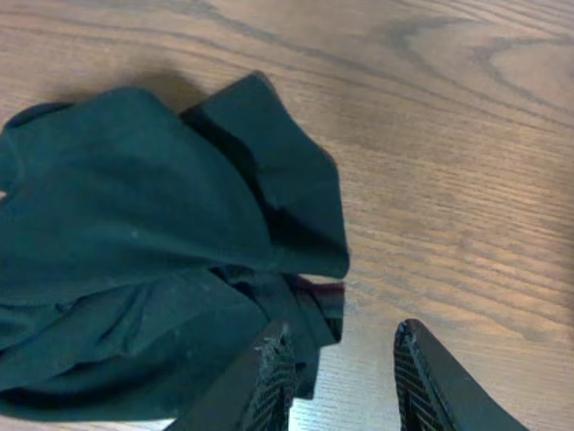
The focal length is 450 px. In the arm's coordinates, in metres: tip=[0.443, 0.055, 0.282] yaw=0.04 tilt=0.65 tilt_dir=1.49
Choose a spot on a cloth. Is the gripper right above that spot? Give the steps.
Cloth: at (120, 278)
Where the gripper would land: (313, 287)
Error right in the image ≈ -0.137 m
Error up in the image ≈ 0.007 m
Image right, in the arm's axes = (cos(yaw), sin(yaw)) = (cos(0.04), sin(0.04)) = (0.999, 0.040)
Image up, in the arm's axes = (-sin(yaw), cos(yaw)) = (-0.040, 0.999)
Move = error right · image right + error up · image up = -0.137 · (0.999, 0.040) + 0.007 · (-0.040, 0.999) = (-0.137, 0.002) m
Goal = tip + move = (0.443, 0.055) + (-0.137, 0.002) = (0.306, 0.057) m
Distance to move = √((-0.137)² + 0.002²) = 0.137 m
Lined up (within 0.02 m)? 0.137 ≥ 0.02, so no
